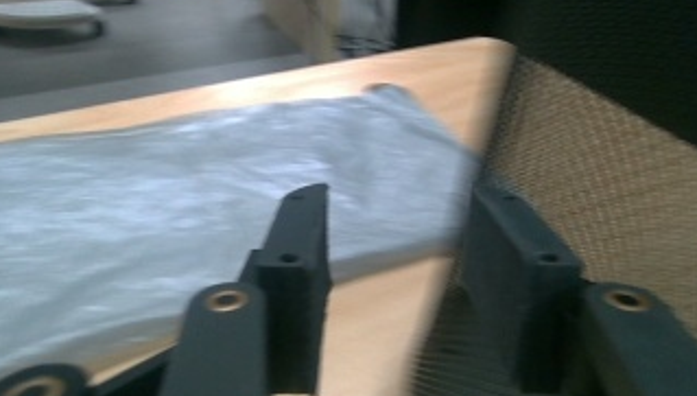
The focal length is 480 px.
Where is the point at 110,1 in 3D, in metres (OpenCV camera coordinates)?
(-1.021, -0.844, 2.025)

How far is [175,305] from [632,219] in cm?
24.6

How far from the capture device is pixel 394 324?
29.3cm

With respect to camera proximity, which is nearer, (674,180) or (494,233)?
(494,233)

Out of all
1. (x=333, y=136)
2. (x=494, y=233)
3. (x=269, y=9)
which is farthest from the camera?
(x=269, y=9)

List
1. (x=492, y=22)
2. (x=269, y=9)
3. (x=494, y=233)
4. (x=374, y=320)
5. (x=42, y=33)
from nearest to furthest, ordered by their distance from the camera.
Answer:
(x=494, y=233)
(x=374, y=320)
(x=492, y=22)
(x=42, y=33)
(x=269, y=9)

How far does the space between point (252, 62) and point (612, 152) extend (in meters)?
1.778

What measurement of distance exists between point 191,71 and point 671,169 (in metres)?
1.744

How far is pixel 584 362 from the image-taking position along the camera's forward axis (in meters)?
0.068

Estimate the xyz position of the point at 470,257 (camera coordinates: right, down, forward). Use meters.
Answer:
(0.026, 0.012, 0.100)

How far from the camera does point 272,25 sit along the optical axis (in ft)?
6.698

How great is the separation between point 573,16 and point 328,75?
423 millimetres

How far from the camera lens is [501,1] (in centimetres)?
145.4

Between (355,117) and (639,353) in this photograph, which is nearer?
(639,353)

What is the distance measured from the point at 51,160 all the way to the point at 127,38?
1661 mm

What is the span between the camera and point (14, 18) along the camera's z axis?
1.608 meters

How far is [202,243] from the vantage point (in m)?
0.320

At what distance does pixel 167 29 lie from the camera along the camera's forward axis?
6.237 feet

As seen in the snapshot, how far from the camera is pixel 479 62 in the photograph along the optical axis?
0.599 m

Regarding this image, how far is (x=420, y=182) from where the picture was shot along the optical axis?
1.316ft

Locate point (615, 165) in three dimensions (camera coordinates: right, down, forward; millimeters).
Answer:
(67, -8, 118)

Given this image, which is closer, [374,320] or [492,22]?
[374,320]

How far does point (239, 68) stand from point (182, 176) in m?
1.452
